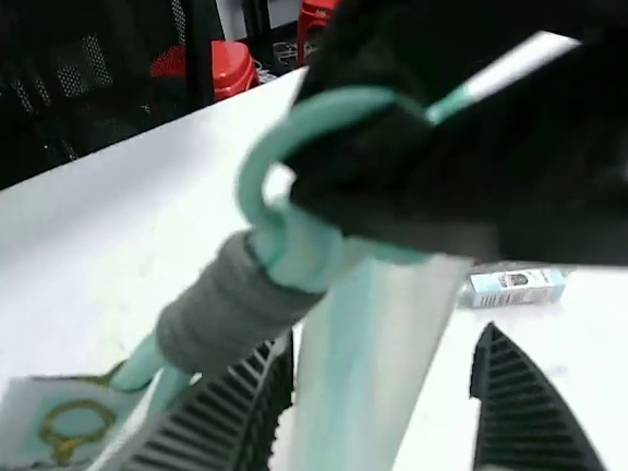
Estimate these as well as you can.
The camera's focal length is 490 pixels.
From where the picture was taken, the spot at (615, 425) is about 25 cm away.
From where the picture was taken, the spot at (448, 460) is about 24 cm away.
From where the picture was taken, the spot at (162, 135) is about 50 cm away.
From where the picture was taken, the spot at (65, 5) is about 47 cm away.
